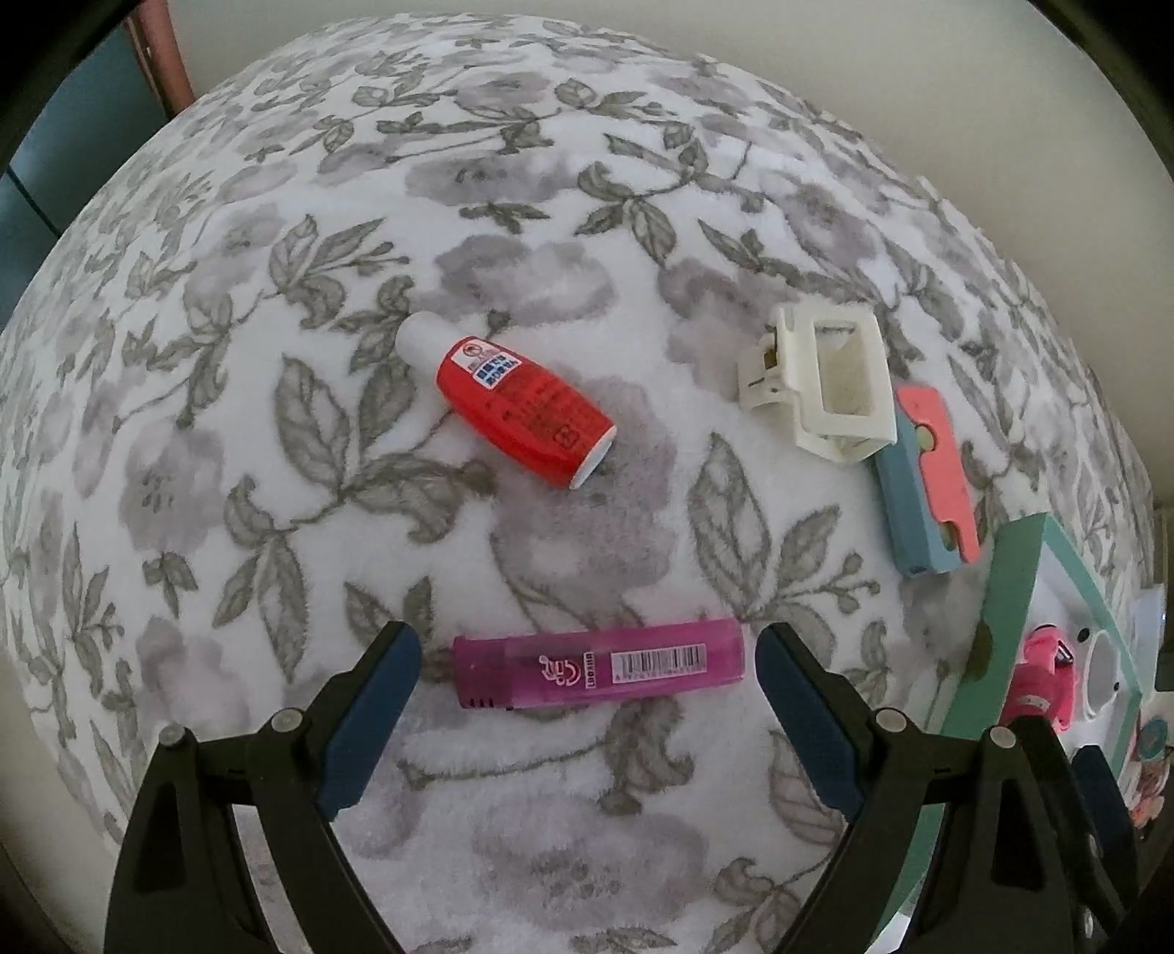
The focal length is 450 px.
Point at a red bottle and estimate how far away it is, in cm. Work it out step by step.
Position in the image: (523, 409)
Edges: (475, 429), (525, 357)
Size in pixels = sqrt((525 - 475)^2 + (429 - 357)^2) = 88 px
True size: about 2.5 cm
Depth = focal length * true size / size in pixels = 450 * 2.5 / 88 = 12.8 cm
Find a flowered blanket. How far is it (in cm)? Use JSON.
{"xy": [230, 478], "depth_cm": 12.4}
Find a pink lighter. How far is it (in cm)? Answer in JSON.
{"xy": [654, 660], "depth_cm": 11.4}
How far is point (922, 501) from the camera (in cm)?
12.5
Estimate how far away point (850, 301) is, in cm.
16.3
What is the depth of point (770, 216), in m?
0.17
